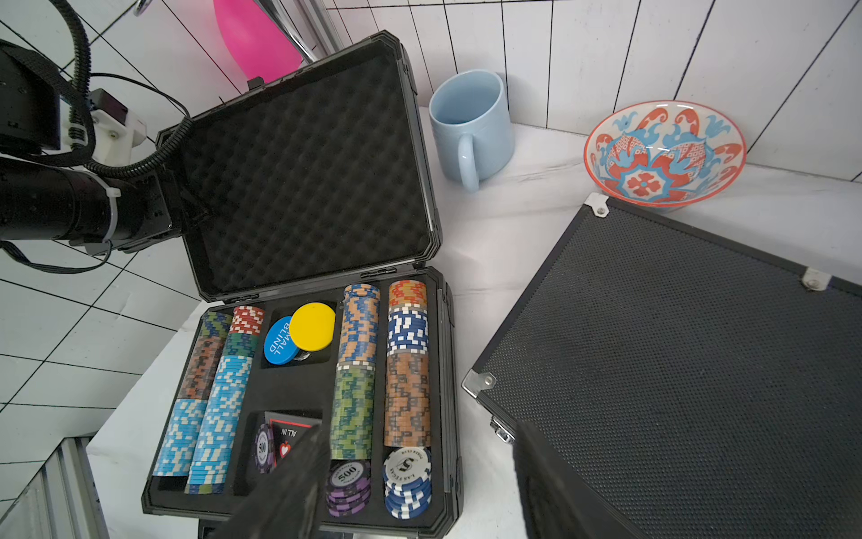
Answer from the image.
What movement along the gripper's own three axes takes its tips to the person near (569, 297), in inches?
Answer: person not visible
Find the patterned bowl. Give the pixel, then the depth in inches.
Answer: (665, 153), 12.5 inches
